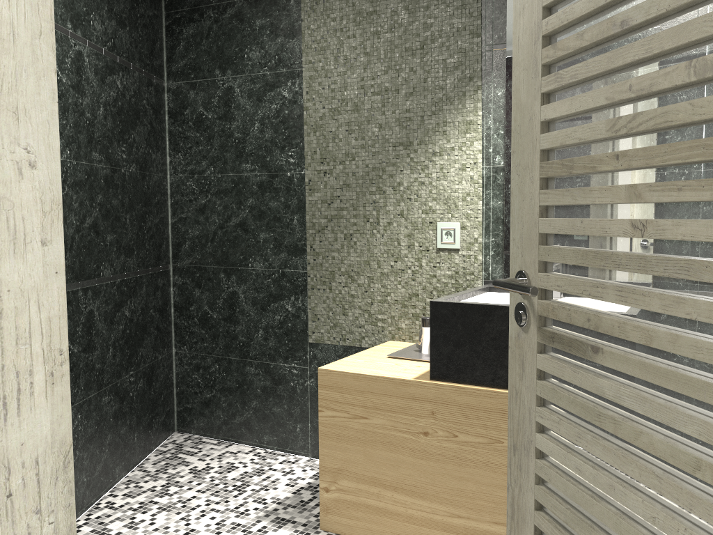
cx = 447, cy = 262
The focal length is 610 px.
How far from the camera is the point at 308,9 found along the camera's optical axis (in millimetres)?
3288

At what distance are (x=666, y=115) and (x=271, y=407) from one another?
3.10 meters

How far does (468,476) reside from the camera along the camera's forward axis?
2383 mm

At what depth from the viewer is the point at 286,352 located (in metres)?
3.51

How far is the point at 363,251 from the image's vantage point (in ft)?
10.7

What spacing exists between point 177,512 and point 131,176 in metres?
1.76

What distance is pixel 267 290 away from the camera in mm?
3533

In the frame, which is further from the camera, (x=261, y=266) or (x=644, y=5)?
(x=261, y=266)

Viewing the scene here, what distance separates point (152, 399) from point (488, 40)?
2757 millimetres

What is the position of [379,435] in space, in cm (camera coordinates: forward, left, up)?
(254, 28, -72)

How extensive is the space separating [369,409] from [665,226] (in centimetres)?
178

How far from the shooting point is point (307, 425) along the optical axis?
3484 millimetres

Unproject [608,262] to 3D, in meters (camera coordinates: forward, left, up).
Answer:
(1.22, -0.32, 0.00)

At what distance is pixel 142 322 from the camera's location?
3.43 m

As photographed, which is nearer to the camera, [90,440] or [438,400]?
[438,400]

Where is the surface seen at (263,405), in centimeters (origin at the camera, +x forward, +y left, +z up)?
(360, 109, -85)

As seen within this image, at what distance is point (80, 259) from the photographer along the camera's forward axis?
9.17 feet

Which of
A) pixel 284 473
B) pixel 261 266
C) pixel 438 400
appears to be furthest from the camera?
pixel 261 266

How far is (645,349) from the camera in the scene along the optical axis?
1.15 m

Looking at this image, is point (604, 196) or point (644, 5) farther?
point (604, 196)

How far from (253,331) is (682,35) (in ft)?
10.2

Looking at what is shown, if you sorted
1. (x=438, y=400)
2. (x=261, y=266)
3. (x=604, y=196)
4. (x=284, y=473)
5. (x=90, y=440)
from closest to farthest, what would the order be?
1. (x=604, y=196)
2. (x=438, y=400)
3. (x=90, y=440)
4. (x=284, y=473)
5. (x=261, y=266)

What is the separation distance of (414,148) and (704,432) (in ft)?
7.66
